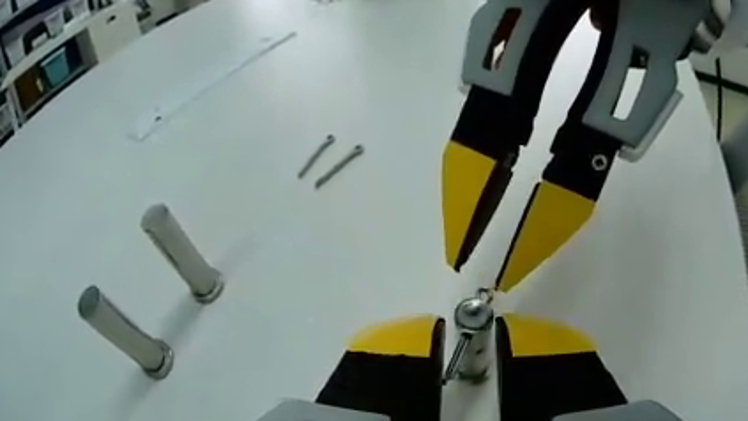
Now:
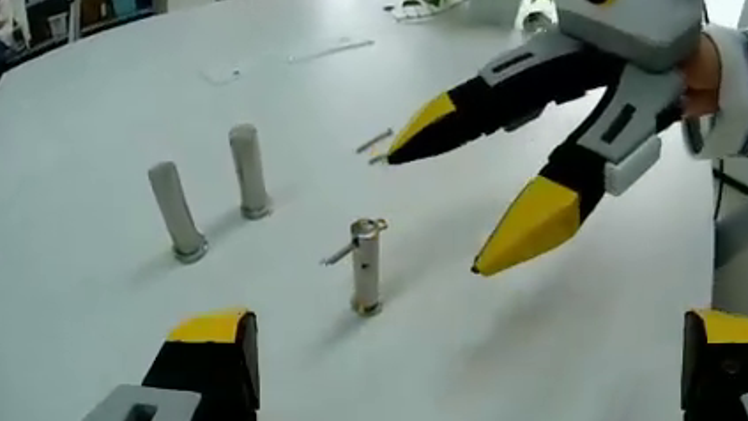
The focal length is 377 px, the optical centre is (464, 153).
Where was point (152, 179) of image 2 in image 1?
[84, 313]
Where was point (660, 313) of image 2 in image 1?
[696, 278]
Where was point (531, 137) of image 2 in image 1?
hidden
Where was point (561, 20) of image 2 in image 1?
out of view
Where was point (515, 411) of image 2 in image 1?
out of view
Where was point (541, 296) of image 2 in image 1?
[560, 301]
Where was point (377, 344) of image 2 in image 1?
out of view
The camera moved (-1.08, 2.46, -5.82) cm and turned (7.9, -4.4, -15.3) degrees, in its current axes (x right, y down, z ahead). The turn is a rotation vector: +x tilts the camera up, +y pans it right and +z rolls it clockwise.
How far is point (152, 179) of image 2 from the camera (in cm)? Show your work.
Same point in image 1: (84, 313)
Lens distortion: too large to triangulate
Depth ≈ 15.8 cm
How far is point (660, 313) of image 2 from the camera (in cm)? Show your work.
Same point in image 1: (696, 278)
Lens distortion: too large to triangulate
Depth ≈ 22.4 cm
